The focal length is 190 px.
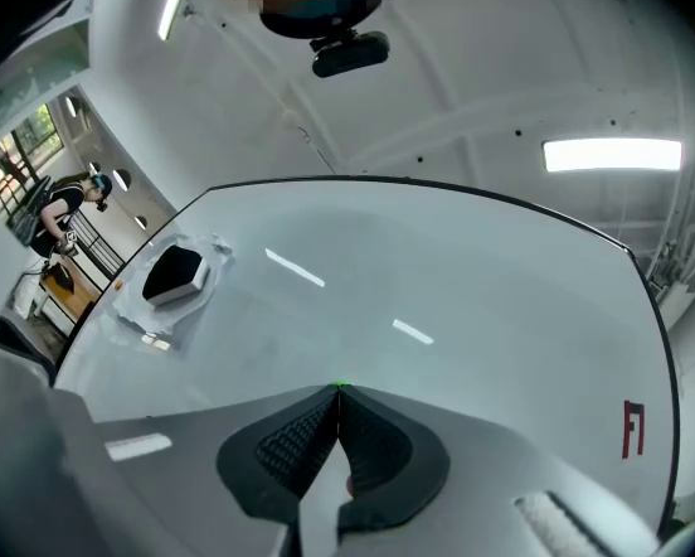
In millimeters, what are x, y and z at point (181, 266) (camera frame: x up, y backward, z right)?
(20, -215, -232)

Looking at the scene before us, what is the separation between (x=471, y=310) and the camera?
0.504 feet

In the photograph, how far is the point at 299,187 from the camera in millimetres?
396

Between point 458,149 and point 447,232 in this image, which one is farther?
point 458,149

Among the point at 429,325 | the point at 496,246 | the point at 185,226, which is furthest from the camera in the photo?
the point at 185,226

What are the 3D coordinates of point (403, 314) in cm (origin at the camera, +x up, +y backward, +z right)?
(-3.1, -16.2, 4.9)

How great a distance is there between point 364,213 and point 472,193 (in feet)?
0.651

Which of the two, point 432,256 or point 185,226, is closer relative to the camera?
point 432,256

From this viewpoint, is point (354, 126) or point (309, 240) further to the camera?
point (354, 126)

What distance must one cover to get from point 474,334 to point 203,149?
134.06 inches

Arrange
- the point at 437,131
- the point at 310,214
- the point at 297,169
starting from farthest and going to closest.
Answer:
the point at 297,169
the point at 437,131
the point at 310,214

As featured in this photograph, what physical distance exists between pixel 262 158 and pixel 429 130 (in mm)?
2390

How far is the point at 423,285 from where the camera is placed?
179mm

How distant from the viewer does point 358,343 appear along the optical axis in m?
0.150

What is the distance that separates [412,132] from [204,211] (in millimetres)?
2218

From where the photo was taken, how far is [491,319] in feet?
0.475

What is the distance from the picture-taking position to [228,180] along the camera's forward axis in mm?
2501

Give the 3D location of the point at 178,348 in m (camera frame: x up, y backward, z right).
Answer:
(-0.079, -0.166, -0.197)

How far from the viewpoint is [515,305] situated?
0.148 meters

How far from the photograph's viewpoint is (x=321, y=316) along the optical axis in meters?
0.172

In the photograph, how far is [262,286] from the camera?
0.685 ft

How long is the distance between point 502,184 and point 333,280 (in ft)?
8.179

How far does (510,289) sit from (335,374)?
0.188m
